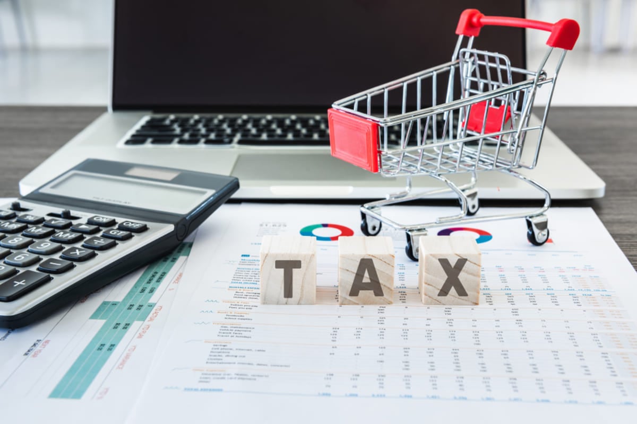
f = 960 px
Of the laptop keyboard and the red plastic plate on cart at (353, 139), which lies nearer to the camera?
=> The red plastic plate on cart
Depth comparison between point (295, 228) and the wooden letter block at (289, 270): which is farther?
=> Point (295, 228)
How much distance separates the camera from the block with letter x at (449, 270) (centimetres)?
=> 46.1 cm
Which one's nearer, point (230, 254) or point (248, 334)?
=> Point (248, 334)
